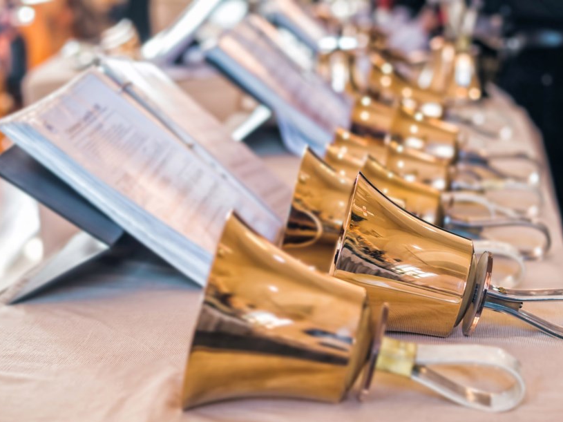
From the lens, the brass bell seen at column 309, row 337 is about 28.7 inches away.
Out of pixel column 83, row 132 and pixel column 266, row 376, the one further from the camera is pixel column 83, row 132.
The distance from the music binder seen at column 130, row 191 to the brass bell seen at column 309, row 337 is 11.9 inches.
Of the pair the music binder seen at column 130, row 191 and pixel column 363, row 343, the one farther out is the music binder seen at column 130, row 191.
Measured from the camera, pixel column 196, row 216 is 39.5 inches away.
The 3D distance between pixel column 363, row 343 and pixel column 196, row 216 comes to 12.7 inches.
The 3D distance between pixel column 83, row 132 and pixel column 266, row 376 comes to 13.4 inches.
